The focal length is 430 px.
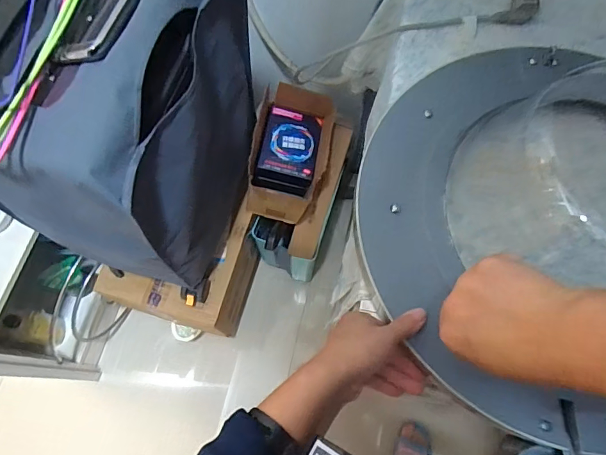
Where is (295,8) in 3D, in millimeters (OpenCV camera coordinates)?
(-15, -441, 874)

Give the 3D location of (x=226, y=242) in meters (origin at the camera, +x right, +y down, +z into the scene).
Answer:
(-0.178, 0.035, 1.011)

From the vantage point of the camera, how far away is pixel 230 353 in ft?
7.684

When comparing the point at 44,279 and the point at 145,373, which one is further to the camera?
the point at 145,373

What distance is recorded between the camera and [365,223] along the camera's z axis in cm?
46.7

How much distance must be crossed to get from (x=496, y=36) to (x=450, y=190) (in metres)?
0.269

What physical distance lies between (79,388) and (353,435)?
92.6 centimetres

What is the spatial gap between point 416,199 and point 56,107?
403 mm

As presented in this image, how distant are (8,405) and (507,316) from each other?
1.412m

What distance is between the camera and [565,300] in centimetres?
25.1

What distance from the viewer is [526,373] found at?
0.852 ft

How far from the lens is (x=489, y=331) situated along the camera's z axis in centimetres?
27.8

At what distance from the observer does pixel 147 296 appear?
3.144 ft

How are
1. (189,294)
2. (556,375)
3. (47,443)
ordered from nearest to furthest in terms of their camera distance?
(556,375), (189,294), (47,443)

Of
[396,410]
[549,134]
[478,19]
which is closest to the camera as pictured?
[549,134]

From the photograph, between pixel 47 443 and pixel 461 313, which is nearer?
pixel 461 313

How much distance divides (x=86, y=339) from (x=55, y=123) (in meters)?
0.857

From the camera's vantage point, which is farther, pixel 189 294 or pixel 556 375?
pixel 189 294

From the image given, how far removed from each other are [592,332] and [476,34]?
0.500 m

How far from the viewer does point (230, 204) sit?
90.8 cm

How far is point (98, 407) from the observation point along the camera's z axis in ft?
4.662

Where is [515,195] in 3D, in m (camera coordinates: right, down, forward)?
(0.250, -0.037, 0.511)

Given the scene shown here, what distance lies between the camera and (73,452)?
1.378m
